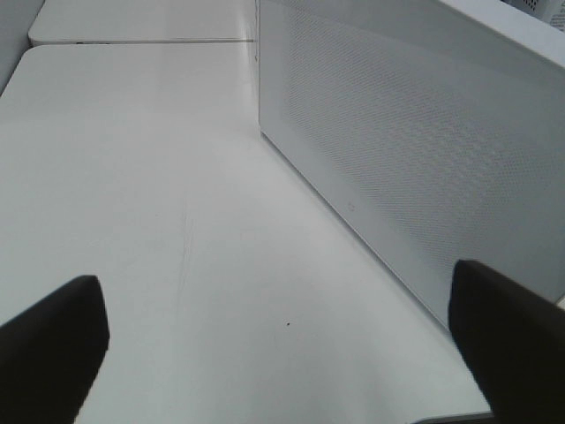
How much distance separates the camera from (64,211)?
1.499 feet

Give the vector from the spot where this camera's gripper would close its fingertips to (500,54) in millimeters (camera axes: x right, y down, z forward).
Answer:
(118, -106, 117)

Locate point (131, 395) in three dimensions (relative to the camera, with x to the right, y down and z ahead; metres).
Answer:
(-0.115, 0.155, 0.337)

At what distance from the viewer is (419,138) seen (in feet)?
1.027

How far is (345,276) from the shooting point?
0.414m

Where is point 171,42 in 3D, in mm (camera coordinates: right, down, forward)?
(-172, -236, 690)

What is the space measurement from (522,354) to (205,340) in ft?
1.024

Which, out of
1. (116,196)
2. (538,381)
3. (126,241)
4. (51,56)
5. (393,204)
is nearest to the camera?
(538,381)

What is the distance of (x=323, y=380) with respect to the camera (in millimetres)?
348

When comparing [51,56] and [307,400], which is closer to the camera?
[307,400]

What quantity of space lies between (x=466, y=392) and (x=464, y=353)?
275 mm

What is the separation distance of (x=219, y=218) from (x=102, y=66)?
1.115 ft

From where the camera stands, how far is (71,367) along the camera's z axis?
0.334ft

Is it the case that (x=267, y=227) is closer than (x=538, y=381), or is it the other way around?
(x=538, y=381)

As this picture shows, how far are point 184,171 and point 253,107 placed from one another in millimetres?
146

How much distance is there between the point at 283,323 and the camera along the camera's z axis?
0.379 meters

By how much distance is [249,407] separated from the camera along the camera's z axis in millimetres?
333

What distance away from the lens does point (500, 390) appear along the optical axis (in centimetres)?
10.0

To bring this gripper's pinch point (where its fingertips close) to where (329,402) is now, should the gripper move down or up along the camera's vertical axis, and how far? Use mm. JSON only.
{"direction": "down", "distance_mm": 129}

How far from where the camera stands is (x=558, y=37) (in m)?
0.231

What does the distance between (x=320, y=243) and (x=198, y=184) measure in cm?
15.4

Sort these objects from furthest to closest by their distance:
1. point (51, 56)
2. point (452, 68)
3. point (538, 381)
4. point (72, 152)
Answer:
1. point (51, 56)
2. point (72, 152)
3. point (452, 68)
4. point (538, 381)

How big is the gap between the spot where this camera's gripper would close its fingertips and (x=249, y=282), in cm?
29.1

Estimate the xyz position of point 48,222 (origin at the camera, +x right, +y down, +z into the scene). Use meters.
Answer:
(-0.235, 0.030, 0.446)

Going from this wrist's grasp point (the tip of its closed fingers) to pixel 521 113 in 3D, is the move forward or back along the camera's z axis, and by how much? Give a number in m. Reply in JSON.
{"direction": "forward", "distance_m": 0.119}

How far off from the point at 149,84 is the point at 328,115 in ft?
1.054
